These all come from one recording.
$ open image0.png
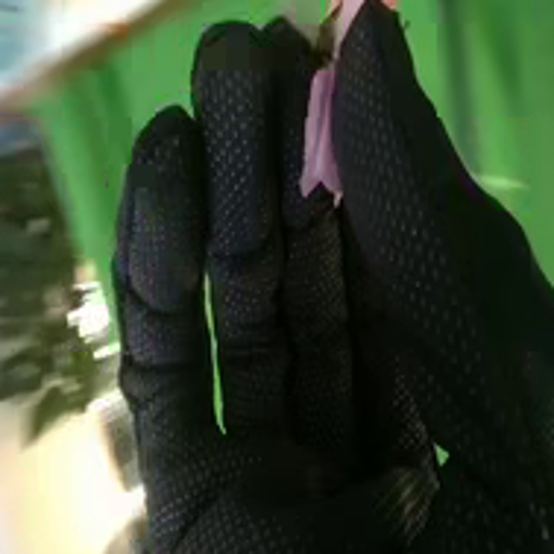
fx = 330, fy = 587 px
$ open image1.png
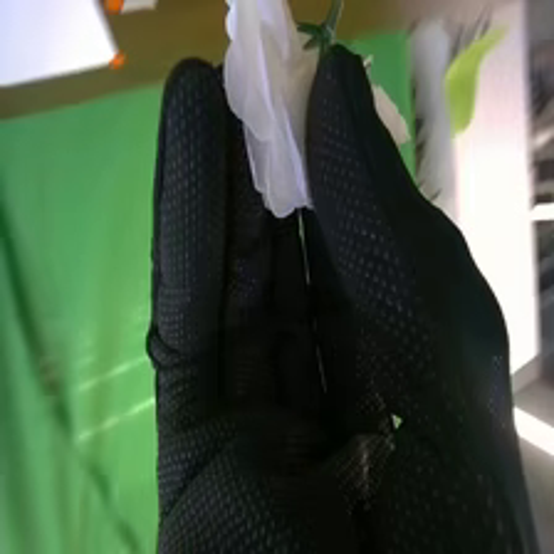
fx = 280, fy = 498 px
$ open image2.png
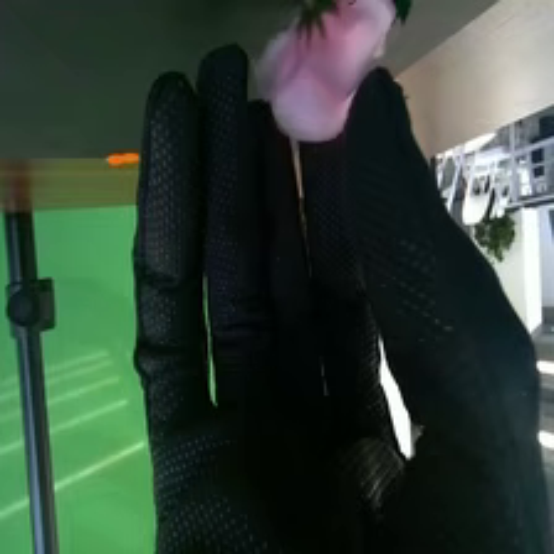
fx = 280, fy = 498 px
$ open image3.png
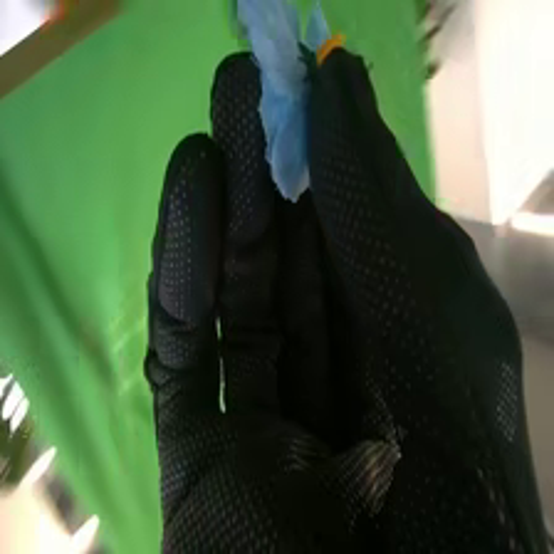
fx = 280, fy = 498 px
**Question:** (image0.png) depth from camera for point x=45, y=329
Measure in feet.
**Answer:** 9.0 feet

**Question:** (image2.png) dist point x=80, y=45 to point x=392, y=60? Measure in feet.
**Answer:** 0.5 feet

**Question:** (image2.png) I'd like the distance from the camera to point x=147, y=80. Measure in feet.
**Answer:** 0.5 feet

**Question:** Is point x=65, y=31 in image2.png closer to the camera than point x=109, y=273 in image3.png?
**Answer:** yes

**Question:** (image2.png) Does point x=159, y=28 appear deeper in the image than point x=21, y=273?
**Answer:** no

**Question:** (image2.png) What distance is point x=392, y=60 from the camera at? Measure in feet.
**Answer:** 0.6 feet

